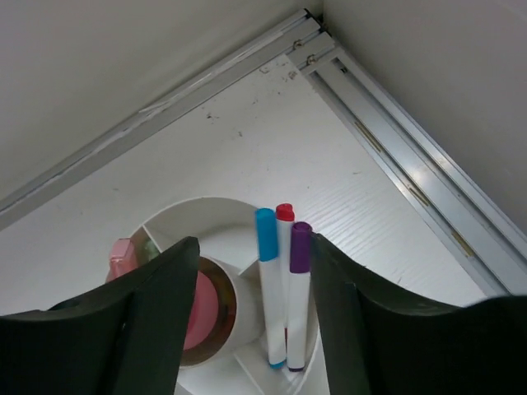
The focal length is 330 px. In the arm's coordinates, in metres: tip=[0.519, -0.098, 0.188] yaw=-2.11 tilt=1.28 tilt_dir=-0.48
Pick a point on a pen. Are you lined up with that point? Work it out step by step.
Pen: at (266, 218)
Spot straight below the gripper: (273, 262)
Error right in the picture ≈ -0.001 m
Error up in the picture ≈ 0.024 m
Picture right, in the arm's axes = (cos(yaw), sin(yaw)) = (cos(-2.11), sin(-2.11)) = (-0.513, -0.858)
Picture up, in the arm's axes = (-sin(yaw), cos(yaw)) = (0.858, -0.513)
Move = error right × picture right + error up × picture up = -0.001 × (-0.513, -0.858) + 0.024 × (0.858, -0.513) = (0.021, -0.011) m
Goal = tip + move = (0.519, -0.098) + (0.021, -0.011) = (0.540, -0.109) m
Length of the move = √(0.021² + (-0.011)²) = 0.024 m
Lined up (within 0.02 m)? 0.024 ≥ 0.02, so no
